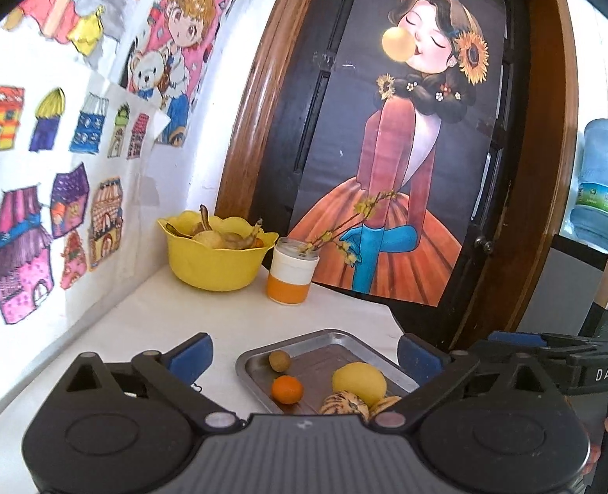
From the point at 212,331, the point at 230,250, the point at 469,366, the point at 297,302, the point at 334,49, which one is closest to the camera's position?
the point at 469,366

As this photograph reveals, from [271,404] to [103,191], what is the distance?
295 mm

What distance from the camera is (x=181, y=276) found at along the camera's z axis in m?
0.450

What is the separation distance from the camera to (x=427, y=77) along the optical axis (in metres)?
0.747

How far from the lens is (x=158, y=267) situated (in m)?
0.485

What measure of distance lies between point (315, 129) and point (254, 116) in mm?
269

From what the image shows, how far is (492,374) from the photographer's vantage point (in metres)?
0.072

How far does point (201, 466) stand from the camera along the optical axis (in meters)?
0.039

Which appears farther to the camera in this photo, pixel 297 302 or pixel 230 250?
pixel 297 302

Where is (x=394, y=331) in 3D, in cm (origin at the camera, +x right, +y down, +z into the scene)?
(17.3, 15.9, 51.6)

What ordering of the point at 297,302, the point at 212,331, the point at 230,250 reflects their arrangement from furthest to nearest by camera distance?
the point at 297,302
the point at 230,250
the point at 212,331

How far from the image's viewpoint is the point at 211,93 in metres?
0.526

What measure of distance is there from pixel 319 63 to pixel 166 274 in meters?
0.698

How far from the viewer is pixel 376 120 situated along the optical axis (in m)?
0.777

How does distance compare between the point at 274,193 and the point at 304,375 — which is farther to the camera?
the point at 274,193

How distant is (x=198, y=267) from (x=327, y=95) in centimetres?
61.2

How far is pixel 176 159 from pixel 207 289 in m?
0.240

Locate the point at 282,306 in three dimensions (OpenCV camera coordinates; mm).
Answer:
(-38, 105, 499)

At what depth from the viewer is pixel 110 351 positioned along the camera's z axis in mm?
258

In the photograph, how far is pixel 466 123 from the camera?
0.793m

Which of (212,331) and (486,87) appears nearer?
(212,331)

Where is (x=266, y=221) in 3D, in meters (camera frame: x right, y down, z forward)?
(-0.108, -0.076, 0.837)

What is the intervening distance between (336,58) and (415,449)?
905 mm
